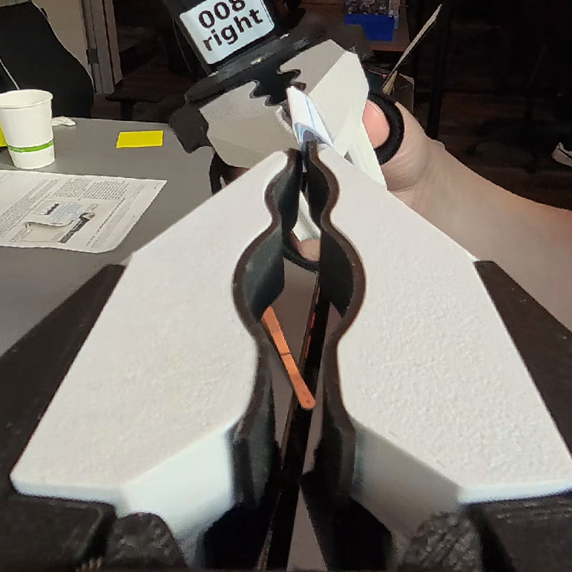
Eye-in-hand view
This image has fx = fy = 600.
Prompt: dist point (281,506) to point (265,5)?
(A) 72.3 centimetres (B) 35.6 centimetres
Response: B

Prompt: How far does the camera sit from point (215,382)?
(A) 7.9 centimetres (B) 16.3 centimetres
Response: A

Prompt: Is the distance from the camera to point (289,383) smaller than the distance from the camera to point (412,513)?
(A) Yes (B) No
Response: B

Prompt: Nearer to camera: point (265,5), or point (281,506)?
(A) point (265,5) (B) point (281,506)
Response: A

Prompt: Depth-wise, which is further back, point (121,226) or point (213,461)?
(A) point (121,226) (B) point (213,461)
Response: A

